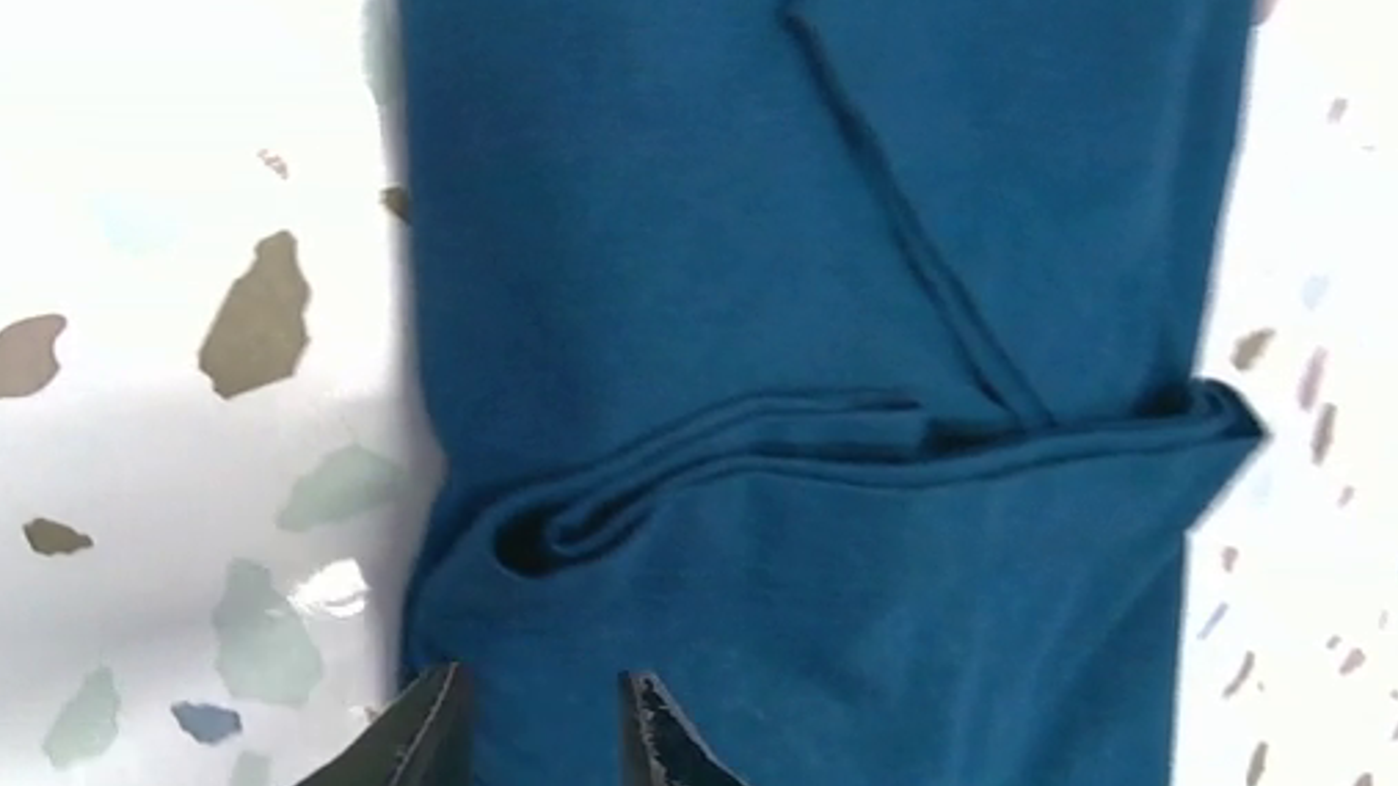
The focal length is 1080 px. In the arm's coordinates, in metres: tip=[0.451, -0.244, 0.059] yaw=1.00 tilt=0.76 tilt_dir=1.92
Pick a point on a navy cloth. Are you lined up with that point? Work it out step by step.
Navy cloth: pixel (820, 150)
Spot straight below the gripper: (445, 612)
Offset right in the picture ≈ 0.075 m
Offset up in the picture ≈ 0.076 m
Picture right, in the arm's axes = (cos(yaw), sin(yaw)) = (cos(1.00), sin(1.00)) = (0.540, 0.841)
Picture up, in the arm's axes = (-sin(yaw), cos(yaw)) = (-0.841, 0.540)
Move = offset right × picture right + offset up × picture up = 0.075 × (0.540, 0.841) + 0.076 × (-0.841, 0.540) = (-0.023, 0.104) m
Goal = tip + move = (0.451, -0.244) + (-0.023, 0.104) = (0.428, -0.140) m
Distance to move = √((-0.023)² + 0.104²) = 0.107 m
Lined up (within 0.02 m)? 0.107 ≥ 0.02, so no
